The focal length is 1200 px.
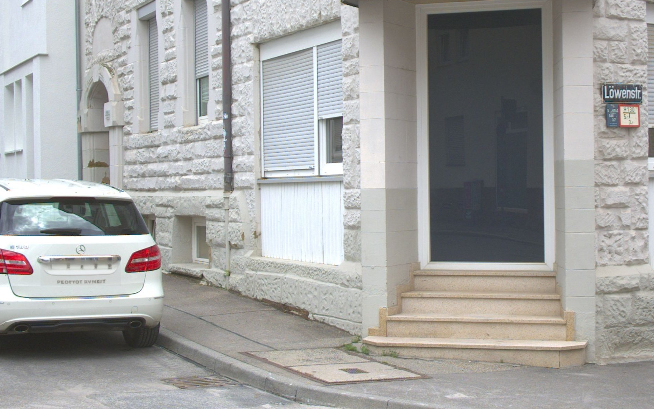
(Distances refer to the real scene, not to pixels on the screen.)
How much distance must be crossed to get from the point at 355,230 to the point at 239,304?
2.53 m

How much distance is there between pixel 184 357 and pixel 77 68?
46.4 feet

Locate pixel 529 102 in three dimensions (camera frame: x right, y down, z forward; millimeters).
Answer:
(1826, -910, 10774)

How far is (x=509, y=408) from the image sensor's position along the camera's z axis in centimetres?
838

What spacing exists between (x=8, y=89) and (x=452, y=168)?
64.3 ft

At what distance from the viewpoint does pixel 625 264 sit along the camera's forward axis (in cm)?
1046

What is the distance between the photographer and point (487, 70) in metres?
10.9

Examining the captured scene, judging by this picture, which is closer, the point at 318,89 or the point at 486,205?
the point at 486,205

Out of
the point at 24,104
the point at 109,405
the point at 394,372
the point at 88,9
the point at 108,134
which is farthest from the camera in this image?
the point at 24,104

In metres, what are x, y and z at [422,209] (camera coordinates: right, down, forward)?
(0.87, 0.05, 10.90)

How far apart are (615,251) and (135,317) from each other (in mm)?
4223

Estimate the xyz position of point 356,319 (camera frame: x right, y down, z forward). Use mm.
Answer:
(275, 1072, 11237)

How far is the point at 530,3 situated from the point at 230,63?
4888mm

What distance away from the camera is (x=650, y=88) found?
10.5 m

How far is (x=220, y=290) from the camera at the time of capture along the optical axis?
14.8m

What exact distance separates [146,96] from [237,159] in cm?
440

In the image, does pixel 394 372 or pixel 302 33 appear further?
pixel 302 33

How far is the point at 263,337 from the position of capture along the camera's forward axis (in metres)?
11.3

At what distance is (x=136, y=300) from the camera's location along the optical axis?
10554 mm

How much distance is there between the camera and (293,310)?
41.3 ft

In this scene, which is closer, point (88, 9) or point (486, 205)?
point (486, 205)

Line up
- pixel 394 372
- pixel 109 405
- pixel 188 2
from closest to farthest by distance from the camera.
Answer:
pixel 109 405 < pixel 394 372 < pixel 188 2

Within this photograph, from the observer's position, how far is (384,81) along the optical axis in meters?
10.5
